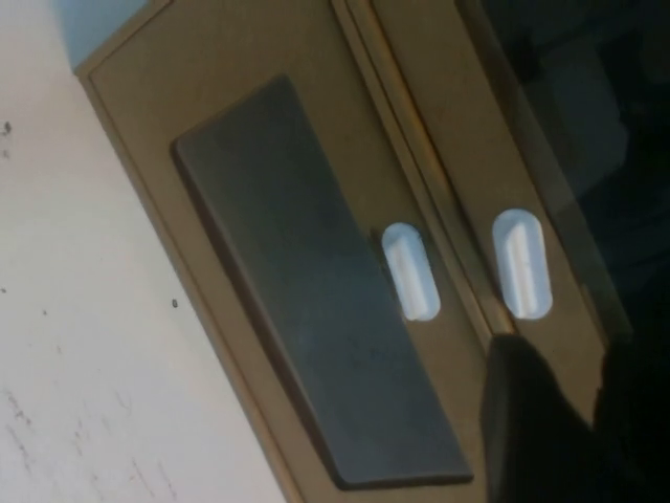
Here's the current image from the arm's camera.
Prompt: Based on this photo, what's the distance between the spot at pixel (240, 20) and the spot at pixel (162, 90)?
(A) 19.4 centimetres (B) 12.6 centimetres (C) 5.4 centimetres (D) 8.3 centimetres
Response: C

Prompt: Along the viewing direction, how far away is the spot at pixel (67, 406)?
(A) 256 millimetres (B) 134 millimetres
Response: A

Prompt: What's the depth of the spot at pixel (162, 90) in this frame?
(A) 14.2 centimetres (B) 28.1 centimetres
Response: B

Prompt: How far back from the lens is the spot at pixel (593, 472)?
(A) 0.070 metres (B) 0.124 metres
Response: A

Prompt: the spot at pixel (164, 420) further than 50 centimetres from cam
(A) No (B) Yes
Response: A

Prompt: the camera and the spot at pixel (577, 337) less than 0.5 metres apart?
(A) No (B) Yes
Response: B

